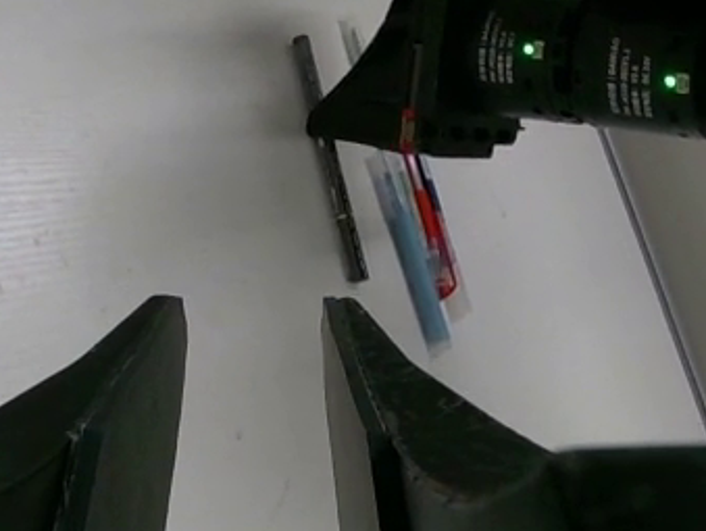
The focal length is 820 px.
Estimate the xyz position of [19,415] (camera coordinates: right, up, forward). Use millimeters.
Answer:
(-37, -17, 88)

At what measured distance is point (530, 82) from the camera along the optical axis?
333 mm

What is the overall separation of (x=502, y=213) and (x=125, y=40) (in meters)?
0.286

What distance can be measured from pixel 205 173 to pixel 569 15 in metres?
0.177

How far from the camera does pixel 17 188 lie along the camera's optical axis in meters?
0.315

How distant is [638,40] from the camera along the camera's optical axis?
299 mm

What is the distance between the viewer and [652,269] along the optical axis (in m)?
0.698

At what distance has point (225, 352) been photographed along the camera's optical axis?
36.8 centimetres

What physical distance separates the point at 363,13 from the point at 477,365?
0.227 metres

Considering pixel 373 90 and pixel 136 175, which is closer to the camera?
pixel 136 175

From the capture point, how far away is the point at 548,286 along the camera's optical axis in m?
0.571

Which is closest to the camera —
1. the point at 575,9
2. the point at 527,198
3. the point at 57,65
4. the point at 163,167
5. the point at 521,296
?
the point at 575,9

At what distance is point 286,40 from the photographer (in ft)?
1.475

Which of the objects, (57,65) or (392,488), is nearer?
(392,488)

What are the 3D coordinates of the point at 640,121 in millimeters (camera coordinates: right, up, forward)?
(108, 54, 313)

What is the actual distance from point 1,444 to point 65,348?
248mm

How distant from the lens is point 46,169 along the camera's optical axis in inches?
12.84

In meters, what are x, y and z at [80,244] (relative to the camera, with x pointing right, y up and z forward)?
(-0.113, 0.009, 0.329)

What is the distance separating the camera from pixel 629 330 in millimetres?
635

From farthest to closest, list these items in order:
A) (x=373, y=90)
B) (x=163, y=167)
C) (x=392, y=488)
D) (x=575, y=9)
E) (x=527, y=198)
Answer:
(x=527, y=198) → (x=373, y=90) → (x=163, y=167) → (x=575, y=9) → (x=392, y=488)

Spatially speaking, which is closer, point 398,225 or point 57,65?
point 57,65

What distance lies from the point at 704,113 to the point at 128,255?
0.759ft

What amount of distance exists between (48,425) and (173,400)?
0.192ft
